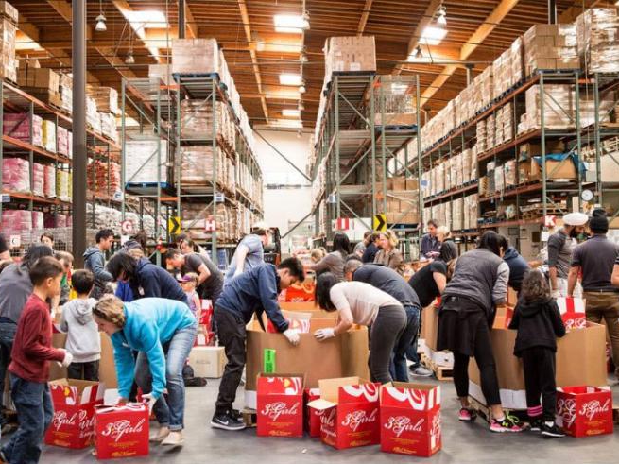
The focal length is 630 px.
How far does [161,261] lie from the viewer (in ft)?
45.6

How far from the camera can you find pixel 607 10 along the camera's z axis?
12290 millimetres

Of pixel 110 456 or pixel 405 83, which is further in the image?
pixel 405 83

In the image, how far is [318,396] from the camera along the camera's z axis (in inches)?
216

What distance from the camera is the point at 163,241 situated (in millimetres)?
15841

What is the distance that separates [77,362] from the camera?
5.48 m

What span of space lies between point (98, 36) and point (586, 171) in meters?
16.3

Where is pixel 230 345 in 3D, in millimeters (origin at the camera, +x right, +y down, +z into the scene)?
(-690, 985, 5484)

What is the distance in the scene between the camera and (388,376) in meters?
5.50

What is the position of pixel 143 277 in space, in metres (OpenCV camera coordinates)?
(-1.52, 0.41, 5.74)

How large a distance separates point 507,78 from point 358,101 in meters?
3.87

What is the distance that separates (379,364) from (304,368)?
25.7 inches

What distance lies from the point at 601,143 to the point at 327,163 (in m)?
7.99

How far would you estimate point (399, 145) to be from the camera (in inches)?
696

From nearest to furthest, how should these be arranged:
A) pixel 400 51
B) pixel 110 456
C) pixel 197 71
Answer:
1. pixel 110 456
2. pixel 197 71
3. pixel 400 51

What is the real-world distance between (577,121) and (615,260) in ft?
22.8

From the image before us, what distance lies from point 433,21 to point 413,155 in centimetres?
1203

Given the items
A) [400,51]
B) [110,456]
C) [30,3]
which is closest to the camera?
[110,456]

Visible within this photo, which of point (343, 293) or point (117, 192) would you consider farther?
point (117, 192)

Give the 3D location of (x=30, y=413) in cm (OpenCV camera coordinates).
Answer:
(-182, 118, 408)

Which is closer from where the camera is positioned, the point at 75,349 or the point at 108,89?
the point at 75,349

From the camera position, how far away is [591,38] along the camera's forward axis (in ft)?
40.2

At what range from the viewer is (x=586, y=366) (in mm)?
5484
